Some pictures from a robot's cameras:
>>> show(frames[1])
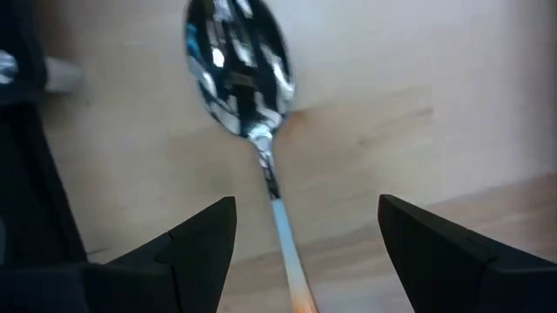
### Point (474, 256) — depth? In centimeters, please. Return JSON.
{"answer_cm": 6.1}

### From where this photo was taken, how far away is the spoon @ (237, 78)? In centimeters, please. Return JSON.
{"answer_cm": 10.3}

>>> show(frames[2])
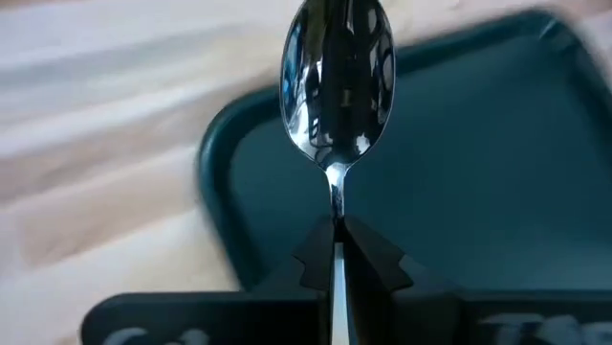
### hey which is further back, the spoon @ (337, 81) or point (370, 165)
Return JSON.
{"answer": "point (370, 165)"}

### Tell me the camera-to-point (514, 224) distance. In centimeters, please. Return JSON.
{"answer_cm": 29.3}

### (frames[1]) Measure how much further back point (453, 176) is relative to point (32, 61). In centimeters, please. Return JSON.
{"answer_cm": 2.8}

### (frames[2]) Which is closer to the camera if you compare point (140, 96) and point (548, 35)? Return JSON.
{"answer": "point (140, 96)"}

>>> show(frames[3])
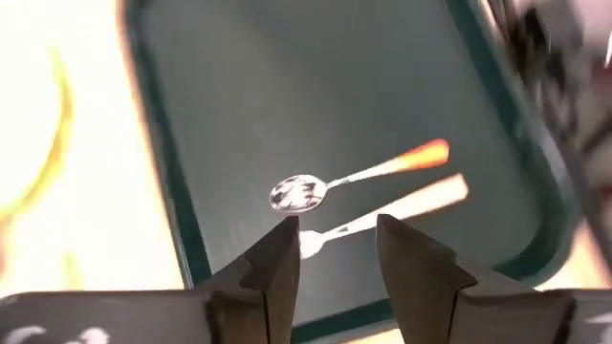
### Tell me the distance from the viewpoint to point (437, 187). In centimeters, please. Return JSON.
{"answer_cm": 29.4}

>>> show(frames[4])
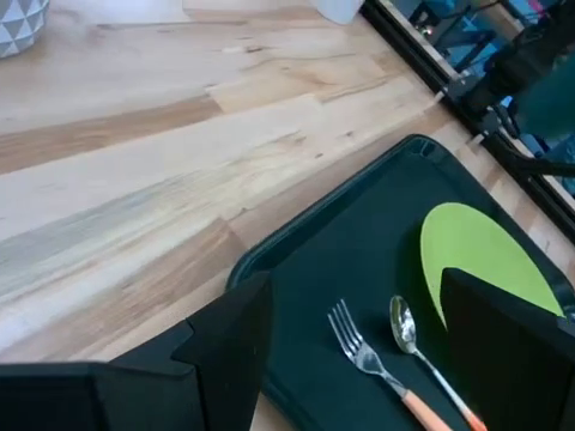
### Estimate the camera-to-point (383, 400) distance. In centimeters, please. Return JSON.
{"answer_cm": 30.1}

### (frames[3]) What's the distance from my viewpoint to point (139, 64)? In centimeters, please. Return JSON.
{"answer_cm": 35.9}

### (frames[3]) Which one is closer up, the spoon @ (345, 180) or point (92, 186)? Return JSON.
{"answer": "spoon @ (345, 180)"}

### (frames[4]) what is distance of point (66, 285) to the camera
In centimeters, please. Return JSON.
{"answer_cm": 24.6}

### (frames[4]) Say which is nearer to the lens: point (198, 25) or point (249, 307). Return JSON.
{"answer": "point (249, 307)"}

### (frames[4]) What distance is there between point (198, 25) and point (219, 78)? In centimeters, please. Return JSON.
{"answer_cm": 8.7}

